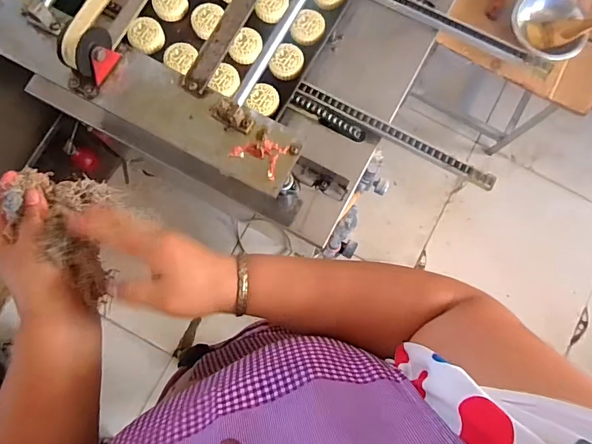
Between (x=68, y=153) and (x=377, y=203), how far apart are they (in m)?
1.051

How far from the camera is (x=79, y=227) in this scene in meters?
0.373

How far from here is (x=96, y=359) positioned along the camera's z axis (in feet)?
1.319

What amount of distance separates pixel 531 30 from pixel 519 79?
0.140m

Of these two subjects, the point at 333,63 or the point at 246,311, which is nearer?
the point at 246,311

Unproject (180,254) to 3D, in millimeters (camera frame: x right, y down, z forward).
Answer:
(-100, 28, 364)

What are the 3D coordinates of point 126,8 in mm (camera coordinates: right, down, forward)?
(-269, -339, 666)

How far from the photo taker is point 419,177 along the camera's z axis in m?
1.507

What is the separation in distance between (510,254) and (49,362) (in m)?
1.482

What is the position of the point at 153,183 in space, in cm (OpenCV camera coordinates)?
(-50.0, -13.6, 146.8)

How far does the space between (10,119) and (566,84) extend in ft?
5.123

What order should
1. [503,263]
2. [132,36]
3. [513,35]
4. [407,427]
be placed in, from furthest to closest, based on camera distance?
[503,263], [513,35], [132,36], [407,427]

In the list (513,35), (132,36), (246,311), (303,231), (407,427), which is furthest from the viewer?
(303,231)

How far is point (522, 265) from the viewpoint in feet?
4.819

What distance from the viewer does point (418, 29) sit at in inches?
35.57

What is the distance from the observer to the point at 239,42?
85.8 centimetres

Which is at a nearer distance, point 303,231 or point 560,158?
point 303,231

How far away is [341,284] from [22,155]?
55.58 inches

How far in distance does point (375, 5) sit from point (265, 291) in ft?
2.576

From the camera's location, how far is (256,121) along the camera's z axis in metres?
0.652

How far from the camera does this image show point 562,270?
1.474 m

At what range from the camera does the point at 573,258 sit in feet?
4.893
